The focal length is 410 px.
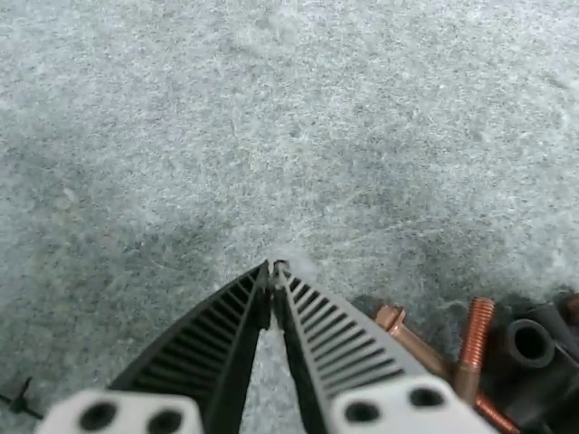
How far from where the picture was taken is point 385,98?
0.234m

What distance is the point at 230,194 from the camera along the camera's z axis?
0.204m

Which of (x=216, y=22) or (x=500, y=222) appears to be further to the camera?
(x=216, y=22)

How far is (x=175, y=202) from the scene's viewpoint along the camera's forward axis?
201 mm

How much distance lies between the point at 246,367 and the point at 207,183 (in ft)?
0.393

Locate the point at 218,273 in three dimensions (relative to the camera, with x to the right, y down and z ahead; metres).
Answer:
(-0.032, 0.026, 0.187)

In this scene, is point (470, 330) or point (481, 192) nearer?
point (470, 330)

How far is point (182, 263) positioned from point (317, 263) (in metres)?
0.063

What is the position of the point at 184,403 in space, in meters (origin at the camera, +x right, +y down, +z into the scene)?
(-0.018, 0.033, 0.072)

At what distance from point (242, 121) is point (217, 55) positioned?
5.1 centimetres

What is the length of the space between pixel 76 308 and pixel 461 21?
0.904ft

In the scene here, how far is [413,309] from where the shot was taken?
18.3 centimetres

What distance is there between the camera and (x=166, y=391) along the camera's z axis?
0.259 feet

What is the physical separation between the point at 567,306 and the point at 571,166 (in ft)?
0.263

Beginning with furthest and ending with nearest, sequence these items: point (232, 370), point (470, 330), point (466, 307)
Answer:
point (466, 307), point (470, 330), point (232, 370)

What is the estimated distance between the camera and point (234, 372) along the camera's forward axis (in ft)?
0.303

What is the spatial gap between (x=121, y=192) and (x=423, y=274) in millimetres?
151

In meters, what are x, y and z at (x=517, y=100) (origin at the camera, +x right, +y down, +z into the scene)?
(0.132, -0.067, 0.236)

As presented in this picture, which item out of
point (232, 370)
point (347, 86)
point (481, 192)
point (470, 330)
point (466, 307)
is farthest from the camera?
point (347, 86)

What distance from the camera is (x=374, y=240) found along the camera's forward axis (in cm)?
19.6

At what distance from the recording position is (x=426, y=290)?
18.7 centimetres

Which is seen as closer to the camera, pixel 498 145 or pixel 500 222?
pixel 500 222

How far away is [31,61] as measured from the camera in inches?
9.33
